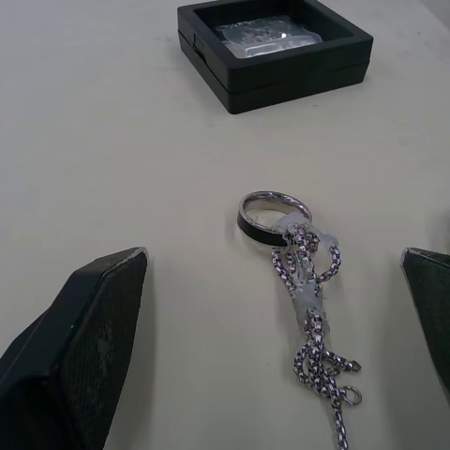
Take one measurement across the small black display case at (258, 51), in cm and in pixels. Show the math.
Physical size ≈ 7.9 cm
Endpoints: (192, 63), (365, 33)
Size in pixels = sqrt((365 - 192)^2 + (63 - 33)^2) = 176 px
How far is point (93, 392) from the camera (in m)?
0.064
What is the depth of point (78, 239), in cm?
10.8
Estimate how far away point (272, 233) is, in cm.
10.4
